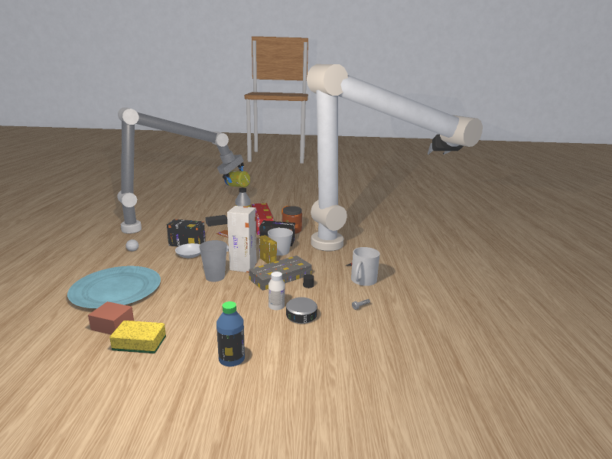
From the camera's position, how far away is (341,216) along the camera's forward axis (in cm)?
148.3

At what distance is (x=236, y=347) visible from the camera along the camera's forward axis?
2.937 ft

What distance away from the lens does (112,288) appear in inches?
47.50

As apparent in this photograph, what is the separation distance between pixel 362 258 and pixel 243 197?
2.097 ft

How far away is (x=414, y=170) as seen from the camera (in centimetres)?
280.7

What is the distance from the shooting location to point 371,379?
88.3cm

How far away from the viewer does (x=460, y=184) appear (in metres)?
2.472

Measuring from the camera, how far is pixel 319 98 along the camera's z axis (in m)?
1.323

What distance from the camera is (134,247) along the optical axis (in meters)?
1.438

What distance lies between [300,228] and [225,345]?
826 mm

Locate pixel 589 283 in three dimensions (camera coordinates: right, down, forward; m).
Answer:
(0.937, 0.178, 1.328)

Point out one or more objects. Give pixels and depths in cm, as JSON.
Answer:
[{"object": "box", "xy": [286, 266], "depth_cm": 129.6}, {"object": "mug", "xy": [365, 266], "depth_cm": 124.6}, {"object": "jar", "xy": [293, 216], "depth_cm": 161.9}]

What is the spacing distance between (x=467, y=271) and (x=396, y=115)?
585mm

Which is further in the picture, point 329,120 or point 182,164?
point 182,164

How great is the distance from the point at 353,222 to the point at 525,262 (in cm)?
69.2

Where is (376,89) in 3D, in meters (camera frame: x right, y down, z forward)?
(0.232, -0.458, 1.317)

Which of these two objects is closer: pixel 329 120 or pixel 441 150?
pixel 329 120

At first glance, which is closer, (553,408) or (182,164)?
(553,408)
